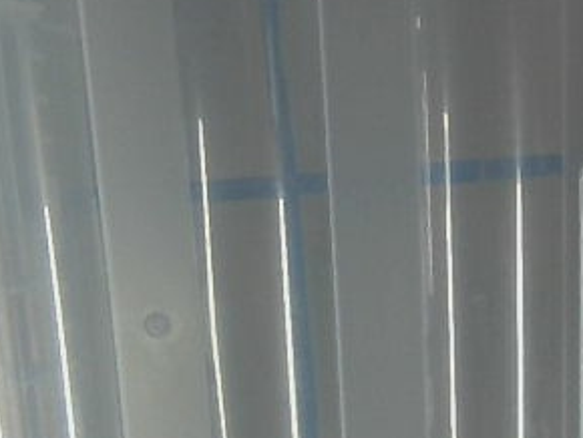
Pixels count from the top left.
Is the spot at pixel (x=304, y=292) nearer than 80 cm to the camera or not?
Options: Yes | No
Answer: Yes
Depth reading at the spot at pixel (x=310, y=201)?
Options: 43.6 cm | 79.7 cm | 23.8 cm | 13.0 cm
Answer: 43.6 cm
How much is the distance from the spot at pixel (x=181, y=179) to the spot at pixel (x=479, y=318)?
Options: 15.2 cm | 7.4 cm | 21.7 cm | 10.6 cm
Answer: 15.2 cm
From this vantage point, how far off is the spot at pixel (x=181, y=179)?
Options: 44.1 cm | 72.8 cm
Answer: 44.1 cm
The spot at pixel (x=499, y=179) and the spot at pixel (x=445, y=400): distance?
Options: 5.3 cm | 10.9 cm
Answer: 10.9 cm
At what distance from the camera does the spot at pixel (x=499, y=179) appear?
Options: 28.6 cm | 42.4 cm
Answer: 42.4 cm
